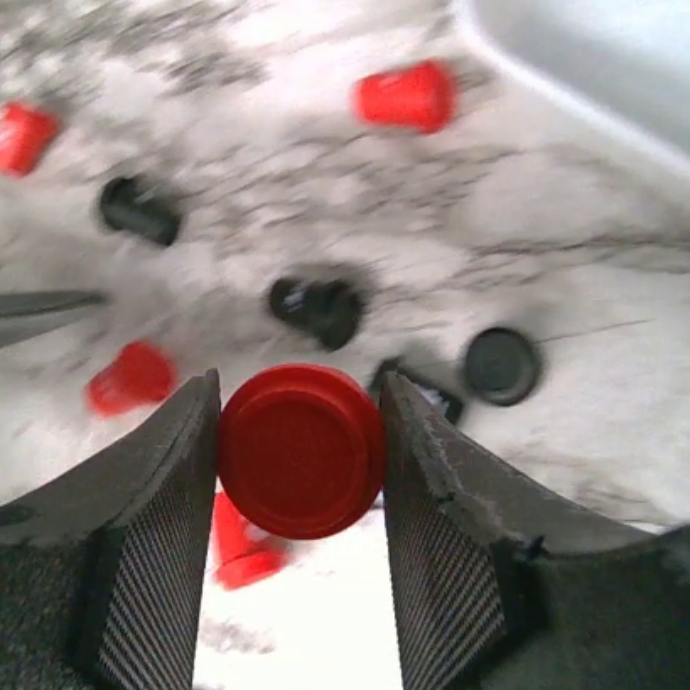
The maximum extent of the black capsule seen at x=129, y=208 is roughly forty-seven millimetres.
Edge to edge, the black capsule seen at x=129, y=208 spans twenty-five millimetres.
